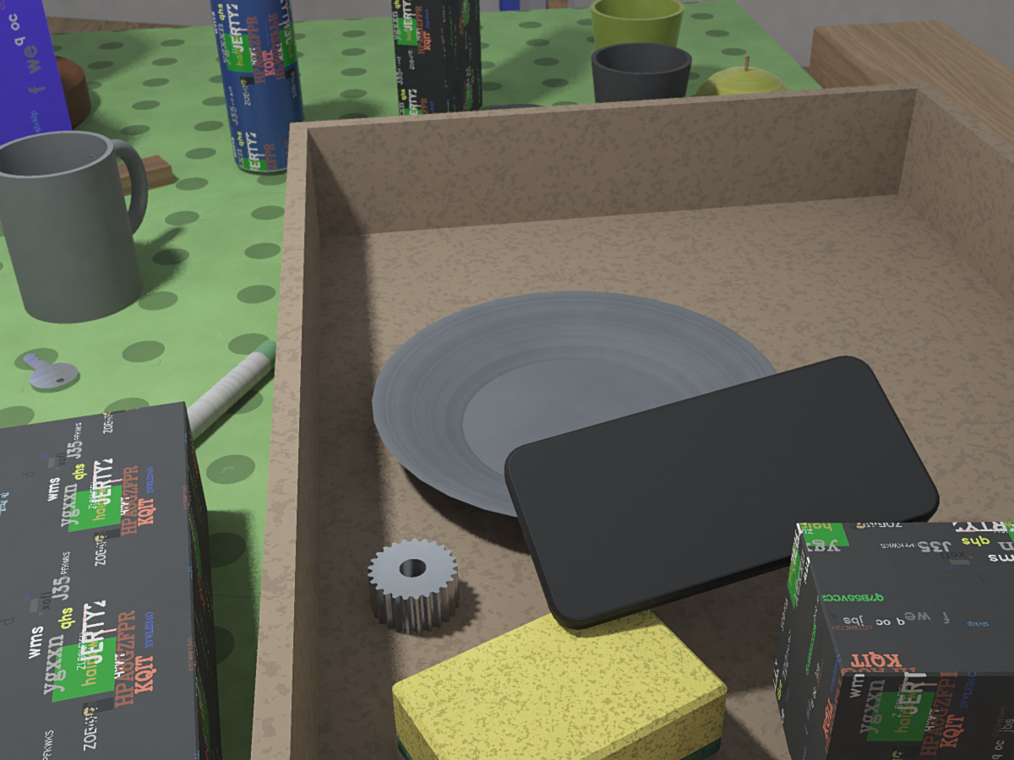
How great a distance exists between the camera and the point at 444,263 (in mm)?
700

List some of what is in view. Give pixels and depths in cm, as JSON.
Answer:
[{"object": "sponge", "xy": [565, 697], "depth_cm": 37.7}, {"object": "plate", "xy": [542, 379], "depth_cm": 58.5}]

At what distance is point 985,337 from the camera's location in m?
0.62

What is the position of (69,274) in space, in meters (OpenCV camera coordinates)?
(-0.239, -0.058, 0.638)

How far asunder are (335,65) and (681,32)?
1.062 feet

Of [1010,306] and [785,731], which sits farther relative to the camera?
[1010,306]

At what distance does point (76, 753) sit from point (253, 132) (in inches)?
21.67

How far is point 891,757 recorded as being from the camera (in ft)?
1.13

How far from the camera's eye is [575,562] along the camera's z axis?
40.6cm

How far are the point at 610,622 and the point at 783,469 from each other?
0.09 meters

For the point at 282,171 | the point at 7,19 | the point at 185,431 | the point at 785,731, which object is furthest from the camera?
the point at 282,171

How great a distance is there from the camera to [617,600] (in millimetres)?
399

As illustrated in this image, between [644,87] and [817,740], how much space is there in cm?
48.3

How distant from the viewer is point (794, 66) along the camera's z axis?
1002 mm

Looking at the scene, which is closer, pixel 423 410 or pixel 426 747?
pixel 426 747

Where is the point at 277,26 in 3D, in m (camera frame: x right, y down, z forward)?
(-0.152, -0.234, 0.773)

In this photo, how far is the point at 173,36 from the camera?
1107mm

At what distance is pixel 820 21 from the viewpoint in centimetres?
326.5
